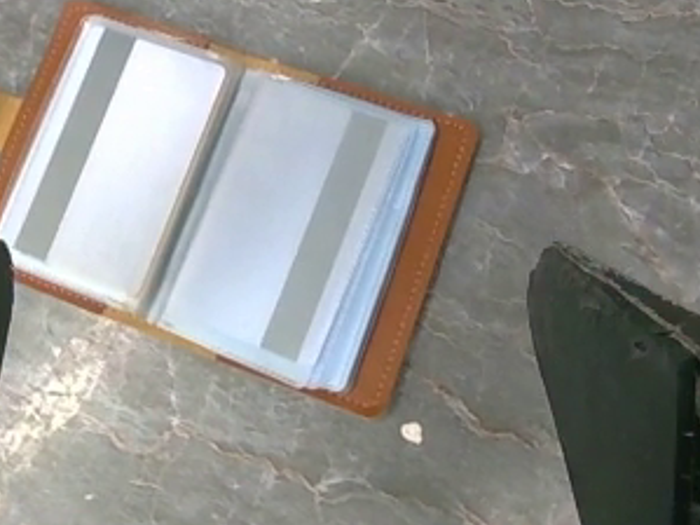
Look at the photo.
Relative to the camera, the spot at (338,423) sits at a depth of 308 millimetres.
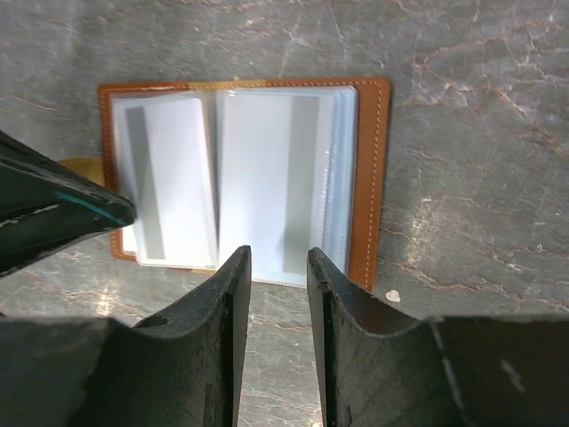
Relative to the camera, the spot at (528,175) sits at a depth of 150 millimetres.
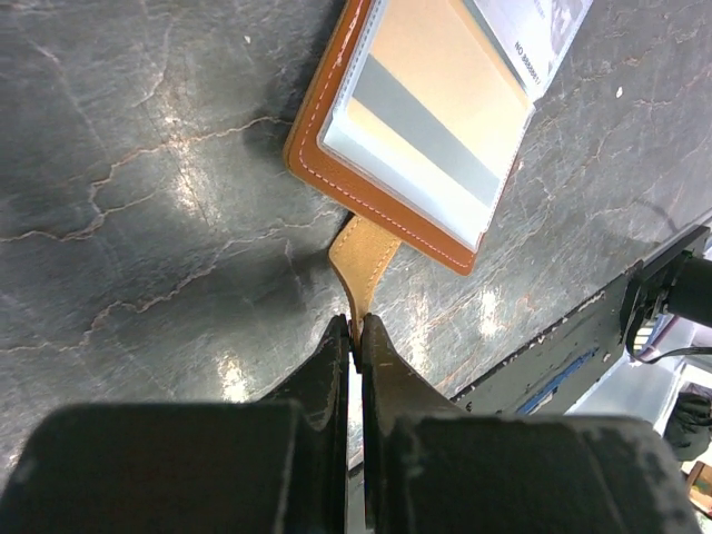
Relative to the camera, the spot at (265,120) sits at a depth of 118 millimetres.
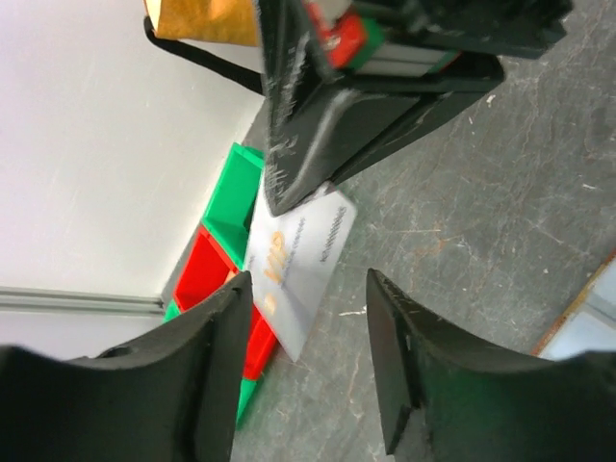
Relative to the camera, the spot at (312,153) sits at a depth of 105 millimetres.
